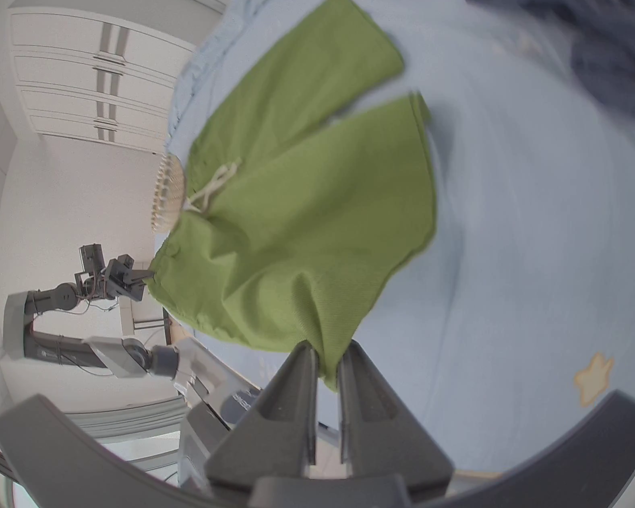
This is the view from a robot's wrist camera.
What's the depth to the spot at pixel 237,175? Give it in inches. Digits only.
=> 11.3
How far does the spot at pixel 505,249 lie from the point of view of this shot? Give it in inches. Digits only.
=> 4.0
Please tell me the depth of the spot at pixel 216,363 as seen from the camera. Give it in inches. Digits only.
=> 15.4
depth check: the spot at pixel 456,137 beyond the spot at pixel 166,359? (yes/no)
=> No
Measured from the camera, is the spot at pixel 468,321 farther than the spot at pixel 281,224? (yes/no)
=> No
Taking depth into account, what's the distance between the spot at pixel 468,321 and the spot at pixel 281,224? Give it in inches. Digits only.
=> 6.9
